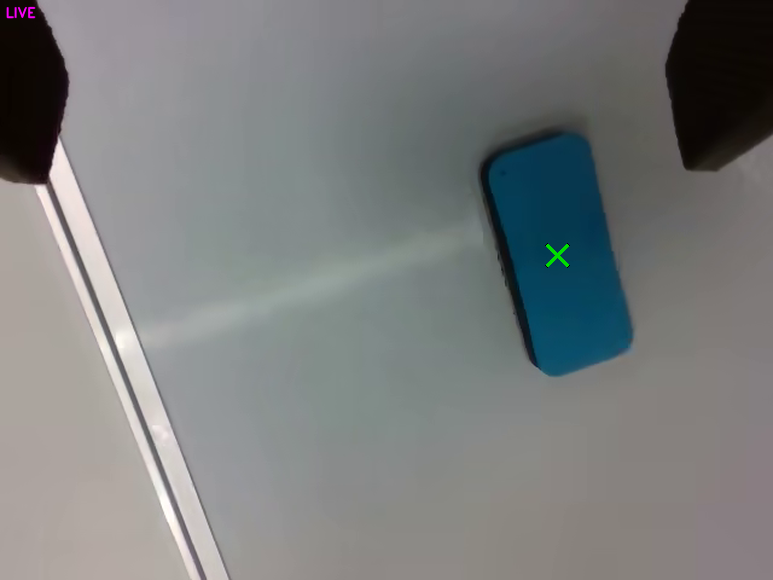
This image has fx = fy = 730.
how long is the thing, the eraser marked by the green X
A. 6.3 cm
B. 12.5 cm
B. 12.5 cm

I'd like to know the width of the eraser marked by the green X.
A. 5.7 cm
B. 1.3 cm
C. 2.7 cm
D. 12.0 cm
A. 5.7 cm

